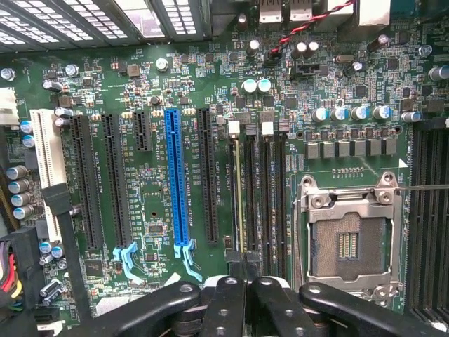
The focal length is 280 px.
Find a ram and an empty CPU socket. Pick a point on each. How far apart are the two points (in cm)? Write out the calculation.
Ram: at (239, 197), depth ≈ 18.9 cm
Empty CPU socket: at (348, 242), depth ≈ 19.6 cm
Difference across the image ≈ 8.5 cm
Depth difference = 19.6 − 18.9 = 0.7 cm
Total distance = √(difference across the image² + depth difference²) = √(8.5² + 0.7²) = 8.5 cm
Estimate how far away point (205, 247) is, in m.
0.197
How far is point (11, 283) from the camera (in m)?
0.154
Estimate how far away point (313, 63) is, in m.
0.167
